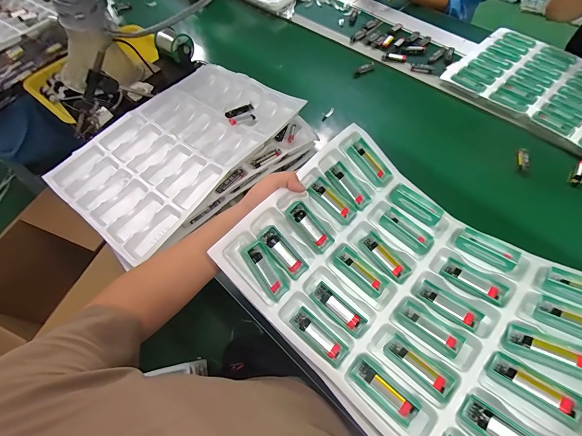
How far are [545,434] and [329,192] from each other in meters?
0.35

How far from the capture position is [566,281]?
1.280 feet

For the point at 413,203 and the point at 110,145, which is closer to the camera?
the point at 413,203

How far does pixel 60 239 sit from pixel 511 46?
179.7 centimetres

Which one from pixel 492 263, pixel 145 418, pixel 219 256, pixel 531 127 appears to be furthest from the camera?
pixel 531 127

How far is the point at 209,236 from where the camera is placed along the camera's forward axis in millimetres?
433

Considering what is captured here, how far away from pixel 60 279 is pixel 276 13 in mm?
1466

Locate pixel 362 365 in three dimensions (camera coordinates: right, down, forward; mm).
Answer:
(88, 183, 377)

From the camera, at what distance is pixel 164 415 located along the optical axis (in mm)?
235

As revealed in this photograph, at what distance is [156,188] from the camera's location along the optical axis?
58.4cm

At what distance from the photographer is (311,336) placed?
15.44 inches

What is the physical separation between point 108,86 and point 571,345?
87.7 cm

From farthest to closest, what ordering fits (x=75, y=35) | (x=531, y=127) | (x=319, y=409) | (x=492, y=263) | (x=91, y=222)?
(x=531, y=127) > (x=75, y=35) > (x=91, y=222) > (x=319, y=409) > (x=492, y=263)

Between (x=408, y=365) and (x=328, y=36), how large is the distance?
0.97 metres

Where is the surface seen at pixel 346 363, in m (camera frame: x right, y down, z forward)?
(0.070, 0.182, 0.380)

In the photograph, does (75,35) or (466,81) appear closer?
(75,35)

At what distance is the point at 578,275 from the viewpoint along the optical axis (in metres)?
0.39

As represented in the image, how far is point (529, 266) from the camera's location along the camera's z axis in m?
0.41

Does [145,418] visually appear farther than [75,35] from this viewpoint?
No

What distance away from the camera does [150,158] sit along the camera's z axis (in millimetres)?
641

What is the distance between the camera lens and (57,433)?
190 millimetres

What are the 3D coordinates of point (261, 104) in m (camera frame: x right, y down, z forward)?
(-0.066, -0.252, 0.677)

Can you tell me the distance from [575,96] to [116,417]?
1078 millimetres
